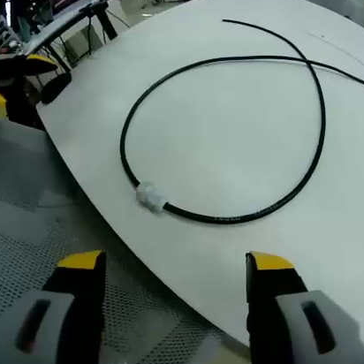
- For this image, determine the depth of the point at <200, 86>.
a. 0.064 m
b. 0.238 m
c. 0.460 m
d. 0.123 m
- b
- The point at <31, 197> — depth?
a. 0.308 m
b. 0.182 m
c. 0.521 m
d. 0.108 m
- b
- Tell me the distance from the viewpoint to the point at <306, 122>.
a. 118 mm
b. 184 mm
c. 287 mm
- b
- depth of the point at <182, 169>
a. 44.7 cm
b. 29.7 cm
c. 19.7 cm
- c
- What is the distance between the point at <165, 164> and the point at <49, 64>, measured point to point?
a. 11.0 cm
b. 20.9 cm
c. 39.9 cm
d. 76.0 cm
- b
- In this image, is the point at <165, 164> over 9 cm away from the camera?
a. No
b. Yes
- b
